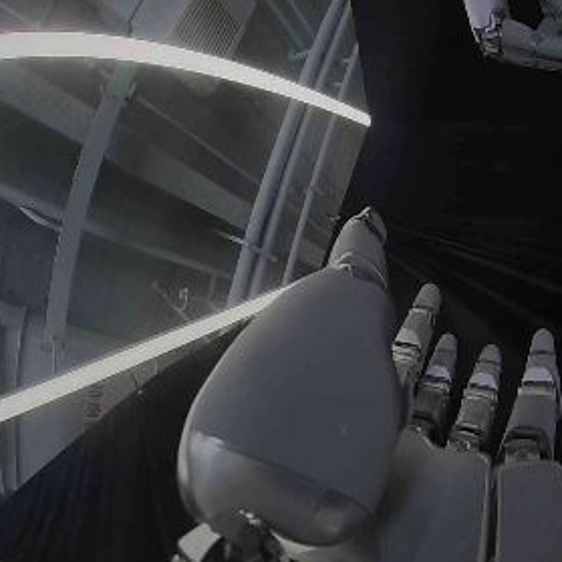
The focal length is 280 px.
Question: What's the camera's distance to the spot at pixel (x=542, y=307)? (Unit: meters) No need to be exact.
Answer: 0.7 m

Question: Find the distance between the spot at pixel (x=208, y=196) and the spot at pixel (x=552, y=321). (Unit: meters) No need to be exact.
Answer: 2.4 m

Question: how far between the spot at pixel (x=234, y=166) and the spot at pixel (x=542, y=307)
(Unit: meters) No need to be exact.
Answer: 2.3 m

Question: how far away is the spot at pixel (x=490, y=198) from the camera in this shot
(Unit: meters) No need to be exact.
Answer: 1.0 m

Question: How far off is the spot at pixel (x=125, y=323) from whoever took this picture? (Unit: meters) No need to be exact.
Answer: 2.1 m

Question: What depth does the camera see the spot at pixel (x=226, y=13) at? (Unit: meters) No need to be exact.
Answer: 2.0 m

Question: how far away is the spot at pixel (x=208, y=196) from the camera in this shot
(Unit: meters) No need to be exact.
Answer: 2.3 m

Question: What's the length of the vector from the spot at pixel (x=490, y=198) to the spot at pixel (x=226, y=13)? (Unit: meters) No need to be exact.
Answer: 2.4 m

